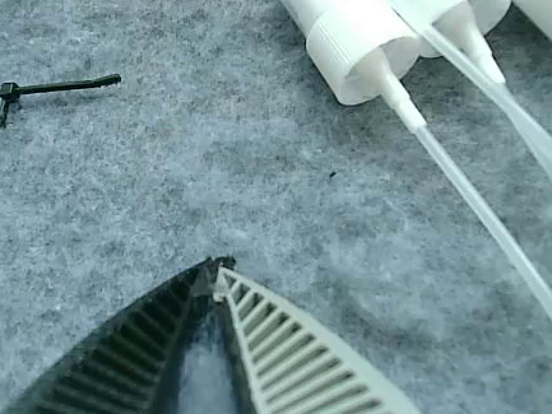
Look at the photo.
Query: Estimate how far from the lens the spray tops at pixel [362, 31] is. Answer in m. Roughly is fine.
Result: Maybe 0.14 m.
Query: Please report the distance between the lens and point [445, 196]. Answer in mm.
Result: Point [445, 196] sits about 143 mm away.
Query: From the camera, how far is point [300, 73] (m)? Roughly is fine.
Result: It's roughly 0.16 m from the lens.
